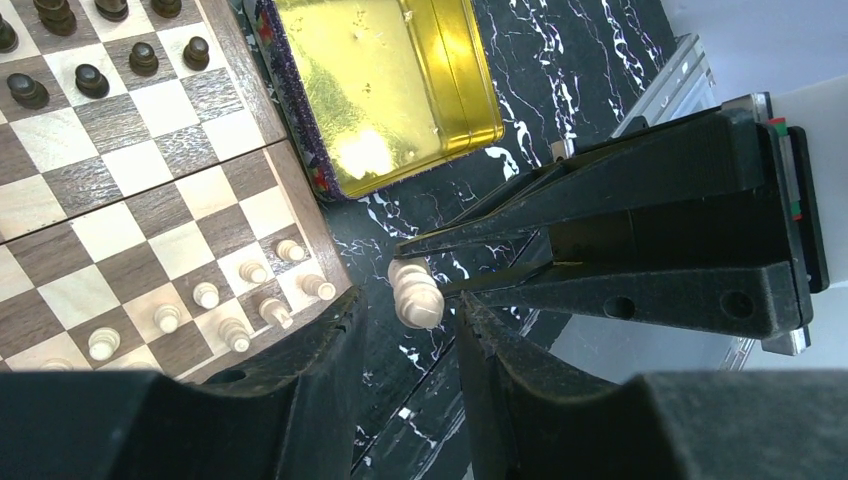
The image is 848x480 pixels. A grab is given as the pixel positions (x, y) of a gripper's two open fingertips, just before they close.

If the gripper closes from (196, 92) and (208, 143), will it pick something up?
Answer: No

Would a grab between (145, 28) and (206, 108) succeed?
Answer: No

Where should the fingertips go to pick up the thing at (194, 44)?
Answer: [[192, 30], [199, 82]]

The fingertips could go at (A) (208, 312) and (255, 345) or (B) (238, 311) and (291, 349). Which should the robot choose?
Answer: A

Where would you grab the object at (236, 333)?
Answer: [[208, 320], [253, 340]]

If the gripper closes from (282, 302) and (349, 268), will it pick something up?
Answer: No

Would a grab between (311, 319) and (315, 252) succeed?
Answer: Yes

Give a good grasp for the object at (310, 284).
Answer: [[294, 288], [339, 281]]

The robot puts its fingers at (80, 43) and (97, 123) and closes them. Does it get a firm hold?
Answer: Yes

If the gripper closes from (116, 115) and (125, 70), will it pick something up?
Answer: No

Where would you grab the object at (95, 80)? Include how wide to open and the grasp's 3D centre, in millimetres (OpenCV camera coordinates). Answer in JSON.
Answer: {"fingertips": [[93, 55], [94, 114]], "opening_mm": 34, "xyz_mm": [-188, -92, 248]}

